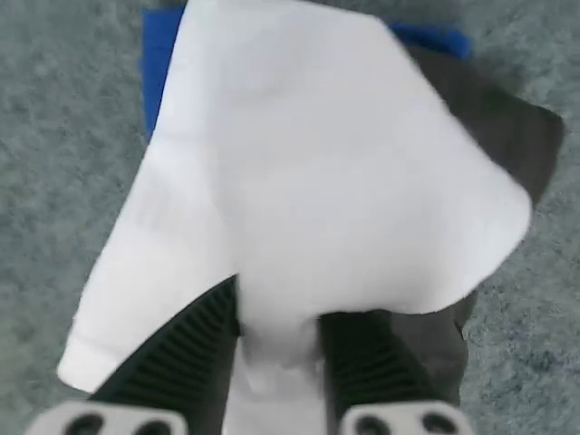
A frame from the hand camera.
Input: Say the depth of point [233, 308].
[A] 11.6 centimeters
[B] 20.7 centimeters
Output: [A]
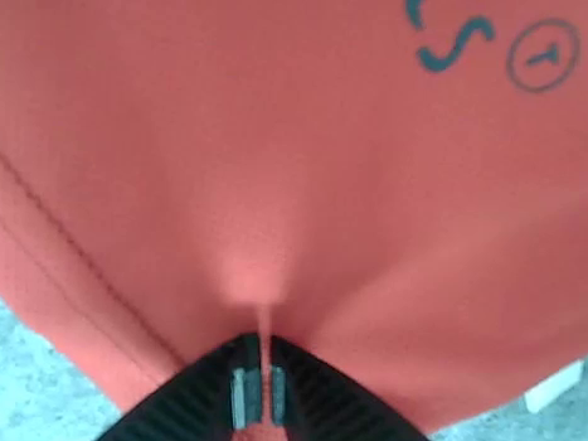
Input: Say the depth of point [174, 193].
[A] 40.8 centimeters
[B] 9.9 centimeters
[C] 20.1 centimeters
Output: [B]
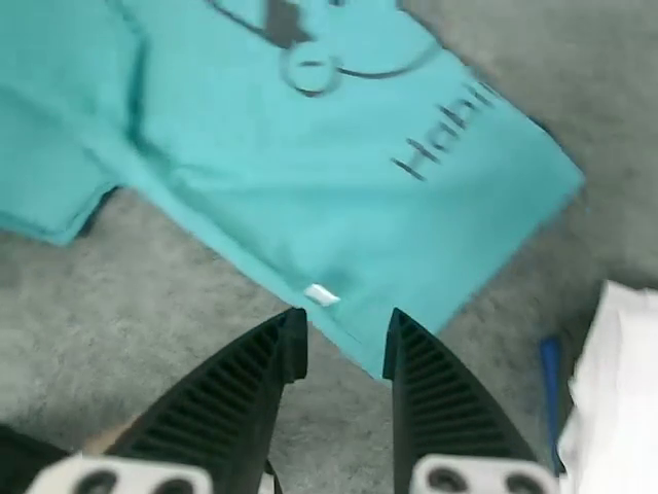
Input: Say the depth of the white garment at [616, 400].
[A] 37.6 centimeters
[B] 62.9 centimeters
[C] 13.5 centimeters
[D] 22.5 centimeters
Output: [D]
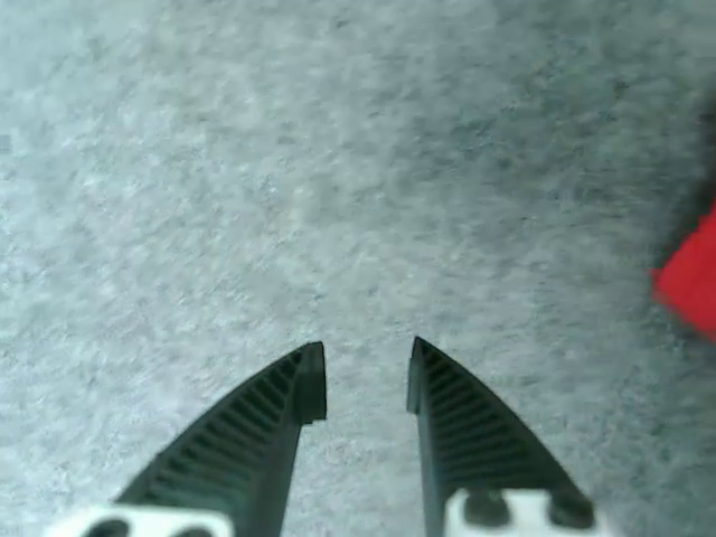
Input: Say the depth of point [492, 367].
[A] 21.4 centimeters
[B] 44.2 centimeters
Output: [A]
